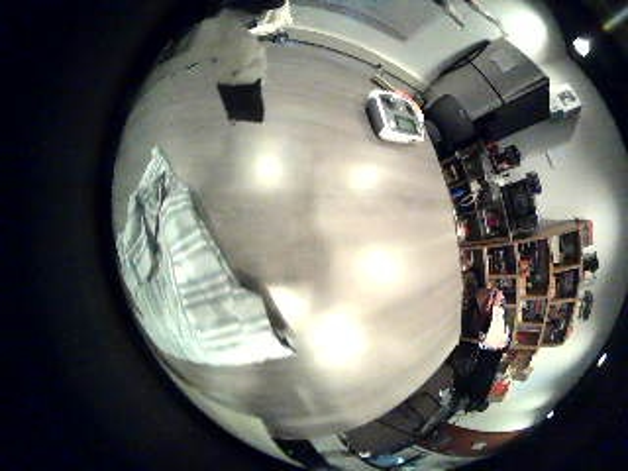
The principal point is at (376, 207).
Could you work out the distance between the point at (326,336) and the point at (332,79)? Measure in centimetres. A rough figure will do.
About 59 centimeters.
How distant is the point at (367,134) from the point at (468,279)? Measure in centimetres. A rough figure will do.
approx 216 centimeters
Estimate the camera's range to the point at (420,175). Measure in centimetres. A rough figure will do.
42 centimeters, roughly.
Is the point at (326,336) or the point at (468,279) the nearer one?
The point at (326,336) is in front.
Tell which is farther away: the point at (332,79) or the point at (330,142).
The point at (332,79) is deeper.
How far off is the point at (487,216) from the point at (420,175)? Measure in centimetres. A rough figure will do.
They're about 158 centimeters apart.
